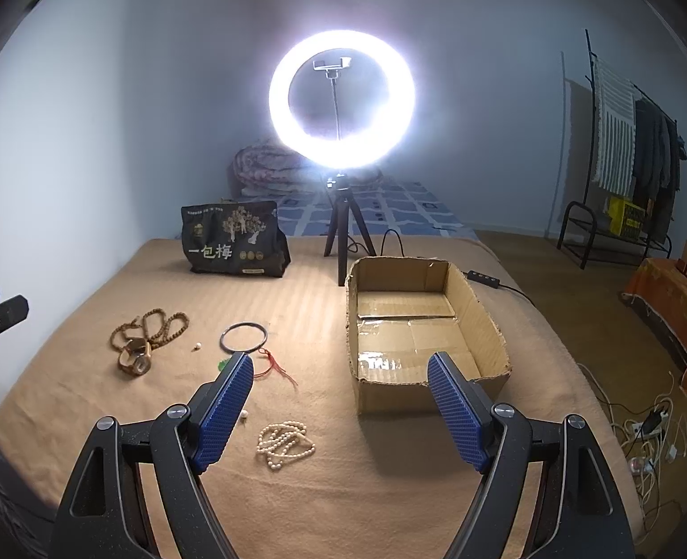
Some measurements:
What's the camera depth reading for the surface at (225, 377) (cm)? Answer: 8.9
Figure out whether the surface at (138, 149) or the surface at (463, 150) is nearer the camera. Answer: surface at (138, 149)
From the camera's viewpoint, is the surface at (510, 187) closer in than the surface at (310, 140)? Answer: no
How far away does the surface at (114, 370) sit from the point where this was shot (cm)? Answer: 28.8
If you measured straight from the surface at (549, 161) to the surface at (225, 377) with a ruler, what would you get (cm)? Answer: 225.4
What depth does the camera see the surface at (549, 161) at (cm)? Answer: 145.1
